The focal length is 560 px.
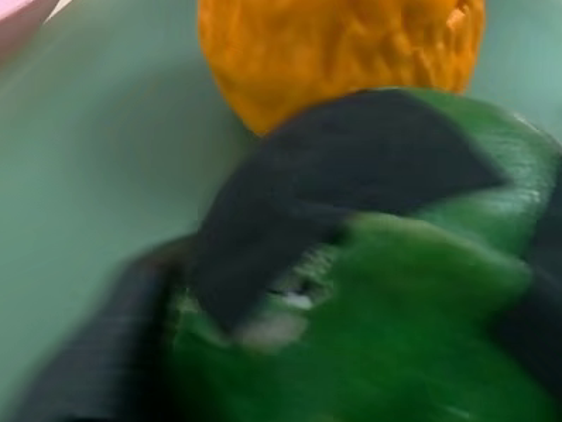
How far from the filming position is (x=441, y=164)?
6.3cm

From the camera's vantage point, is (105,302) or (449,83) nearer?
(105,302)

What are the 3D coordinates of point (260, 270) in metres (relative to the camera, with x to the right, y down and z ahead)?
(-0.002, 0.006, 0.062)

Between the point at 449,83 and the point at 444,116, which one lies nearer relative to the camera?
the point at 444,116

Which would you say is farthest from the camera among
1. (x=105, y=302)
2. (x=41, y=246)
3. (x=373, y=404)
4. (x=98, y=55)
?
(x=98, y=55)

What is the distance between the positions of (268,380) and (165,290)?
0.079 ft

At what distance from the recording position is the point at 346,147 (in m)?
0.069

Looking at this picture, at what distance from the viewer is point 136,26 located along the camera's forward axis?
18.6 cm

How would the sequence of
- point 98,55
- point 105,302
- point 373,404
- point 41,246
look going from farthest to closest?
point 98,55
point 41,246
point 105,302
point 373,404

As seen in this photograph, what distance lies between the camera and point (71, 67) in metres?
0.166

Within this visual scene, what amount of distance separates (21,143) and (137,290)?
0.083 m

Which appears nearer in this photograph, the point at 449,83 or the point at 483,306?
the point at 483,306

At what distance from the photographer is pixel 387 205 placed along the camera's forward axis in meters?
0.060

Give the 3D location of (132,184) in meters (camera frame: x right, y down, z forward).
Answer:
(-0.034, -0.006, 0.133)

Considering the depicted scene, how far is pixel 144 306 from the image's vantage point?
0.238 feet

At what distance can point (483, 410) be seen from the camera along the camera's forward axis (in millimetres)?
54

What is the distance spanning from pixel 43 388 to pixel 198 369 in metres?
0.018

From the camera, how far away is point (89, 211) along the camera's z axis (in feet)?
0.414

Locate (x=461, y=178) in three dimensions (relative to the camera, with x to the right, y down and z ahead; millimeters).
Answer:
(21, -4, 62)

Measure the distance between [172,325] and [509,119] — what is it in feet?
0.171

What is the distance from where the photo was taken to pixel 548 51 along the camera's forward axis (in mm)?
201
